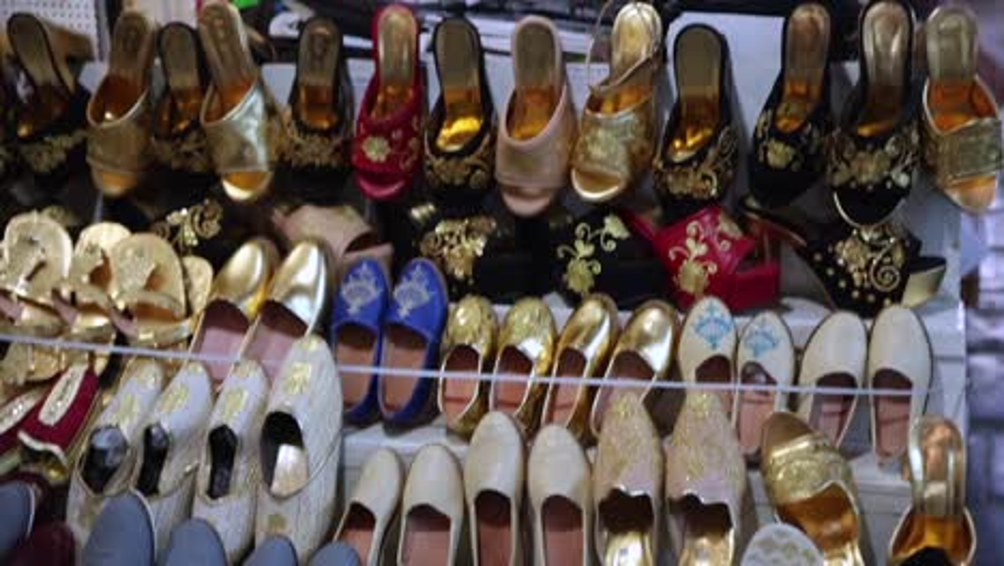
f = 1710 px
Query: How far back from the lens is the red embroidered slipper seen at (711, 260)? Roughly is fine.
Result: around 185 cm
Query: From this vantage point, how far off is the cream colored shoe seen at (301, 449)? Roughly is fine.
Result: around 178 cm
Query: Could you estimate how far the black sandal with gold embroidery seen at (854, 258) is from the camera? Roughly is fine.
Result: around 182 cm
Query: Can you tell how far the metallic gold leather strap seen at (123, 140) is from the camera? Roughly is fine.
Result: around 194 cm
Query: Camera distance of pixel (453, 226)? Roughly is fine.
Result: around 191 cm
Query: Estimate how far from the lens the gold high heel shoe seen at (123, 110) is. Roughly is fine.
Result: around 200 cm
Query: is pixel (940, 337) further away than 80 cm from cam
Result: yes
